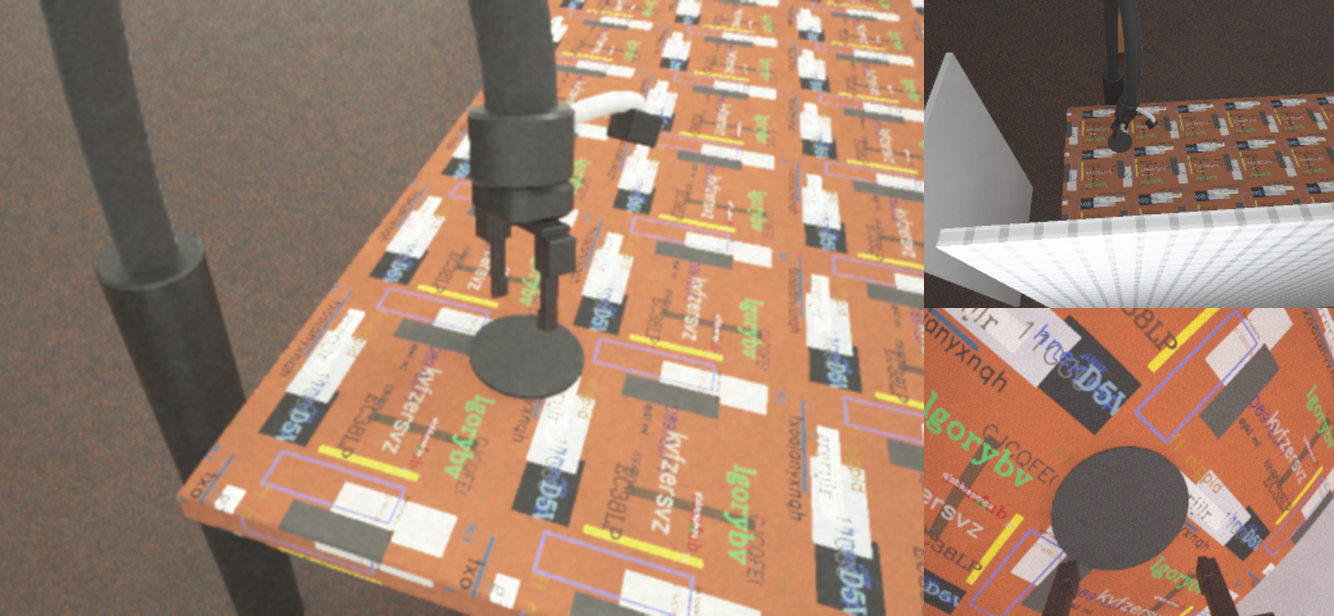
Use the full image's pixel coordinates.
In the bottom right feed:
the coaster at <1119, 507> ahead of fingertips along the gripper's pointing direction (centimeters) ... 4.0
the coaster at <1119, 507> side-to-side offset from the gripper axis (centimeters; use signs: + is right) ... -1.0
